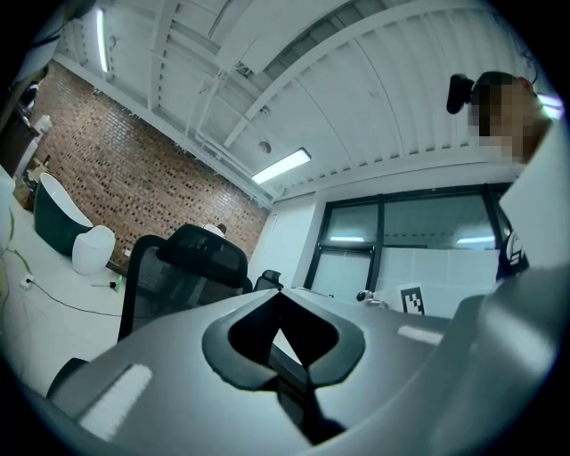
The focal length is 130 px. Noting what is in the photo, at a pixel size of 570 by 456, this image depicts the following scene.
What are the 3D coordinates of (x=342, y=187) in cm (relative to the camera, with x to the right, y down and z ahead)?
(98.8, -61.1, 199.0)

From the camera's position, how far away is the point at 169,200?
1.876m

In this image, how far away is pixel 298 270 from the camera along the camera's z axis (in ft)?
6.170

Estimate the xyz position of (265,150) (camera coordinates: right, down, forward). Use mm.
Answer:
(-194, -1014, 1657)

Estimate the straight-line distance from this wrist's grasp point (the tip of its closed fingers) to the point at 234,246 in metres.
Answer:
0.485

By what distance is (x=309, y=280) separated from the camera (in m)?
1.923

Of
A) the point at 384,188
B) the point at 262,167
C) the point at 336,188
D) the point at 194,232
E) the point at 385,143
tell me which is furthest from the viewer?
the point at 262,167

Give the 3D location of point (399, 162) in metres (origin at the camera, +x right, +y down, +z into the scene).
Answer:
(1.565, -0.833, 1.330)

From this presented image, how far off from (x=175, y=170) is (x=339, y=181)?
110.78 inches

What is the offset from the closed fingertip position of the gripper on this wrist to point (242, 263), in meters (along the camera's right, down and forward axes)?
(-0.164, 0.102, 0.426)

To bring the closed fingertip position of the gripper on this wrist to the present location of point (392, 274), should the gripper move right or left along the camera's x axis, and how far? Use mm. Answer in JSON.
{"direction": "right", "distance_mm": 1282}

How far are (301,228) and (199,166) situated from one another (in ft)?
7.284

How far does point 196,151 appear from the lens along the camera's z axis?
81.34 inches

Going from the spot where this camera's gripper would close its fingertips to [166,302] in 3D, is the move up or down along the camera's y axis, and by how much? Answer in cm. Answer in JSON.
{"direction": "down", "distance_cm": 22.1}

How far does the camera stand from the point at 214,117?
1.663 meters

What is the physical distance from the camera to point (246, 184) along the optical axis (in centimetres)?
275.5

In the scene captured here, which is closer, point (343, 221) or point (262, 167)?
point (343, 221)

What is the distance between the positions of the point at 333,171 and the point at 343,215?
0.760 m

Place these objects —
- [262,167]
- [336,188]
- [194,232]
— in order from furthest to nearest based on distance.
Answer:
[262,167] > [336,188] > [194,232]

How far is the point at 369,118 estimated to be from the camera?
3.683 feet

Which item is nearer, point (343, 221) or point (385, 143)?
point (385, 143)

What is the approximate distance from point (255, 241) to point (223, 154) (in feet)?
6.109

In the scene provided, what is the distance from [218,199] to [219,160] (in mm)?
796

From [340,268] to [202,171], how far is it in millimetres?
2880

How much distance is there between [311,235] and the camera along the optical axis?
2.089 meters

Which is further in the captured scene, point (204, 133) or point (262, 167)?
point (262, 167)

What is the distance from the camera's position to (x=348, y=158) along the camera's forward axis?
1.732 metres
